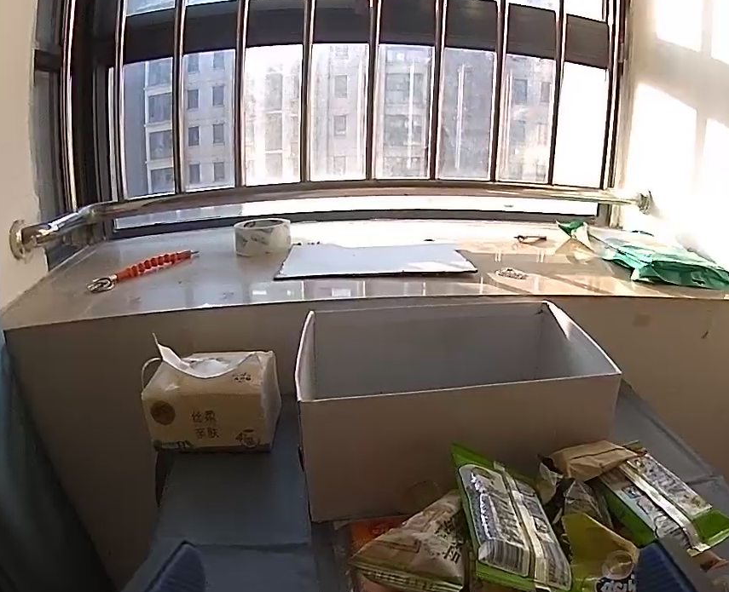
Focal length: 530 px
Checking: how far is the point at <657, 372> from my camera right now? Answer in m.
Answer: 0.697
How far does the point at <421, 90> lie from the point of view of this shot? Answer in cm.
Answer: 99.3
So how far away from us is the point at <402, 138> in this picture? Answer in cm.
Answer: 102.2
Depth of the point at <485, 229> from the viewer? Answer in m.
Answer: 1.056
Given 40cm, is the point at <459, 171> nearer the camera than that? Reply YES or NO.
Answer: NO.
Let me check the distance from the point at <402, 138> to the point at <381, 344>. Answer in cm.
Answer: 56.8
